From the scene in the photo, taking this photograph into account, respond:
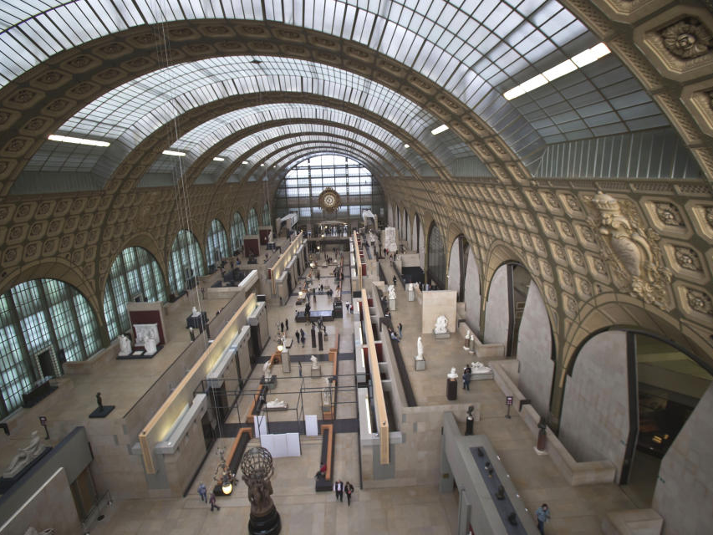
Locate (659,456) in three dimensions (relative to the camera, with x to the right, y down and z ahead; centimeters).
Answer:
(1126, 702, 1484)

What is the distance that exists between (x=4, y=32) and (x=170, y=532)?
56.1ft

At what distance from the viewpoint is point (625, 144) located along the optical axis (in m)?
9.27

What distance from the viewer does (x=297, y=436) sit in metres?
17.9

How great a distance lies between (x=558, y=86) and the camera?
33.2 ft

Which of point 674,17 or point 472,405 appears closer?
point 674,17

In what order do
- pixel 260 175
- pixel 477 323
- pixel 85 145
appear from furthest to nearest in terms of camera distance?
pixel 260 175 → pixel 477 323 → pixel 85 145

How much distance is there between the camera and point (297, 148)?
58682 millimetres

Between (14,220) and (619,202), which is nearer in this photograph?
(619,202)

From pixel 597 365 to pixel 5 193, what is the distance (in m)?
23.4

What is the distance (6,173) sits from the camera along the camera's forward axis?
1638cm

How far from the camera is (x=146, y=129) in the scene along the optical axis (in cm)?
2321

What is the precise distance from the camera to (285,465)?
17.8 metres

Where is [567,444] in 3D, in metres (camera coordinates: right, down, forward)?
(7.99, 6.69, 15.23)

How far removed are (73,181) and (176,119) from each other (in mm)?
6421

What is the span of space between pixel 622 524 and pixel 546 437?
3410 mm

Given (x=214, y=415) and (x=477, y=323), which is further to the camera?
(x=477, y=323)

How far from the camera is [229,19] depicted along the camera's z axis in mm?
14264

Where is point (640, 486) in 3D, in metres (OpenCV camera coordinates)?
(8.74, 6.74, 12.32)

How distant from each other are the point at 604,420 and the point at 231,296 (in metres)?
24.8

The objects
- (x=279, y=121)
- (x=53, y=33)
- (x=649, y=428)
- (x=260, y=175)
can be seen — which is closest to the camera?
(x=53, y=33)

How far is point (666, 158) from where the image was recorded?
26.4ft

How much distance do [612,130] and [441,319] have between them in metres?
13.8
